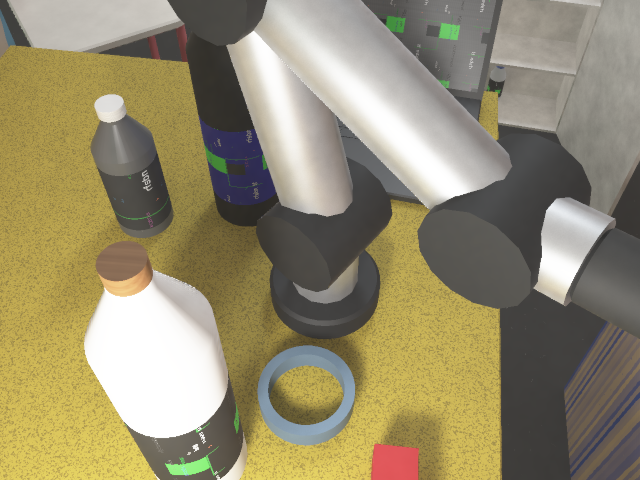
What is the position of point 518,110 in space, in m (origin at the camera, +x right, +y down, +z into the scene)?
(0.710, -0.463, 2.296)

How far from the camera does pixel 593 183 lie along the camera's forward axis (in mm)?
1970

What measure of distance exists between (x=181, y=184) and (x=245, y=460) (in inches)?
15.26

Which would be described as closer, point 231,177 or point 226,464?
point 226,464

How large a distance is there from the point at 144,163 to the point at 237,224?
0.474ft

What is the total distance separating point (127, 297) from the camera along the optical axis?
0.380 meters

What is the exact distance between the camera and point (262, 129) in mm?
540

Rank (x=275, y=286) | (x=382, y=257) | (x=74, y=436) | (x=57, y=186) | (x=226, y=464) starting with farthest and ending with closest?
(x=57, y=186) → (x=382, y=257) → (x=275, y=286) → (x=74, y=436) → (x=226, y=464)

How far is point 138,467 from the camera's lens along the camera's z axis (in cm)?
61.2

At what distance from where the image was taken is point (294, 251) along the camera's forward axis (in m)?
0.607

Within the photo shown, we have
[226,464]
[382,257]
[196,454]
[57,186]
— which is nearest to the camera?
[196,454]

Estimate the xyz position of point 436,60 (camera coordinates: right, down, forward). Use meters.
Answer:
(0.169, -0.260, 0.930)

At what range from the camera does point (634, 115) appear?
1713 mm

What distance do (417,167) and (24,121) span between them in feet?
2.278

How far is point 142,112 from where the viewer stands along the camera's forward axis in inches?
37.10

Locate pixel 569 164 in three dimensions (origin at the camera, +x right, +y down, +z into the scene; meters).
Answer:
(0.185, -0.056, 0.477)

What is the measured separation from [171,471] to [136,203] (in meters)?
0.331

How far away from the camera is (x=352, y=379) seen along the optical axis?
0.642m

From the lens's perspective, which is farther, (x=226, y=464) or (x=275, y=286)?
(x=275, y=286)

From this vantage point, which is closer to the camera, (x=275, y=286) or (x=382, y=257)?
(x=275, y=286)

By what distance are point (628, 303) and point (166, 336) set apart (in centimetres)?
30.1

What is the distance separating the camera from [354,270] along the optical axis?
672 mm

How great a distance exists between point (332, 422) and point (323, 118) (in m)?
0.287
